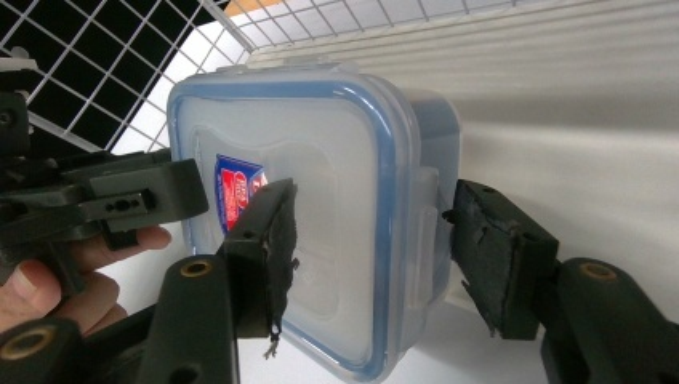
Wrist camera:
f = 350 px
(1) Is the spot at (x=213, y=356) set back farther from the camera than the spot at (x=537, y=320)?
Solution: No
(2) Are the camera and the spot at (x=542, y=21) separated by more than 13 centimeters?
Solution: Yes
(3) Measured from the camera, is the spot at (x=370, y=311) farther than the spot at (x=668, y=240)?
Solution: No
(4) Estimate depth: the spot at (x=535, y=18). Measure in cm.
Solution: 17.4 centimeters
